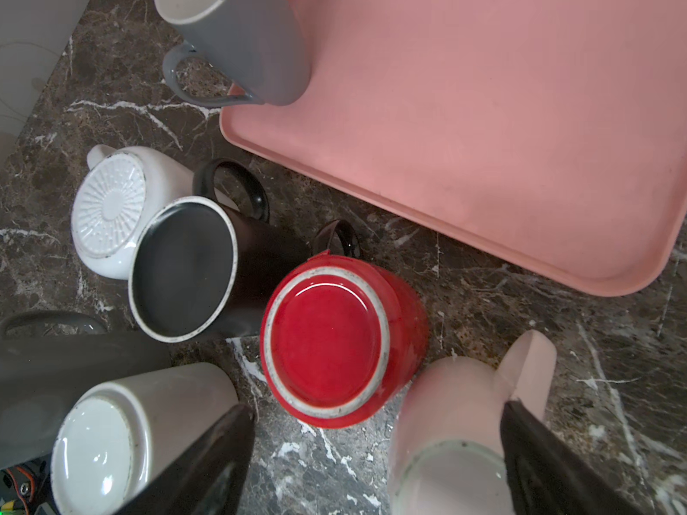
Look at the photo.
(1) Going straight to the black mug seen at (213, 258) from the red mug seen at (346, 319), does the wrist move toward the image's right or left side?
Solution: Left.
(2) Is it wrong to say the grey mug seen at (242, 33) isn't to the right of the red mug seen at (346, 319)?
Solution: No.
